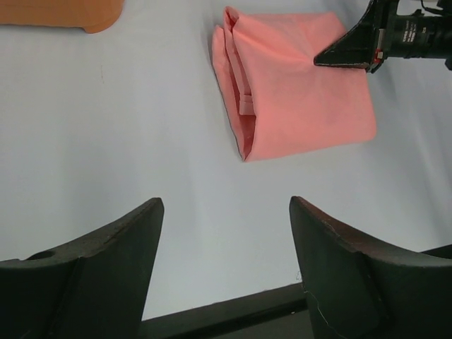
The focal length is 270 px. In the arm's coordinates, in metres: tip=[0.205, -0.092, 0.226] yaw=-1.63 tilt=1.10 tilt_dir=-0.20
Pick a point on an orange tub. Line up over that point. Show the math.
Orange tub: at (94, 15)
Where the gripper would land: (181, 215)
Error right in the image ~ -0.118 m
Error up in the image ~ 0.241 m
Image right, in the arm's axes = (cos(yaw), sin(yaw)) = (cos(-1.63), sin(-1.63)) = (-0.059, -0.998)
Image up, in the arm's axes = (-sin(yaw), cos(yaw)) = (0.998, -0.059)
Move = error right * image right + error up * image up = -0.118 * (-0.059, -0.998) + 0.241 * (0.998, -0.059) = (0.247, 0.104) m
New position = tip + move = (0.205, -0.092) + (0.247, 0.104) = (0.452, 0.012) m
Length of the move = sqrt(0.247**2 + 0.104**2) = 0.268 m
Lined up to begin with (within 0.02 m)? 0.268 >= 0.02, so no
